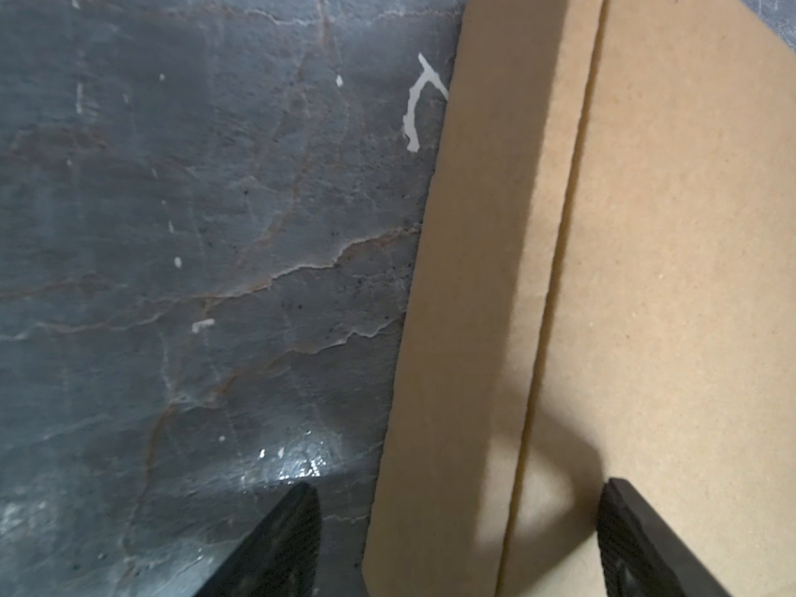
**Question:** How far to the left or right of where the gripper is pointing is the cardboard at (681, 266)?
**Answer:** 0.053 meters right

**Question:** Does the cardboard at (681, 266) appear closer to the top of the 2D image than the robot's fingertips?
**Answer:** yep

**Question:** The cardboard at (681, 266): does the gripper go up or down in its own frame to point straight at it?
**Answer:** up

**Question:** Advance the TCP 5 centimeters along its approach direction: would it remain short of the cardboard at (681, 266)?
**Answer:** nope

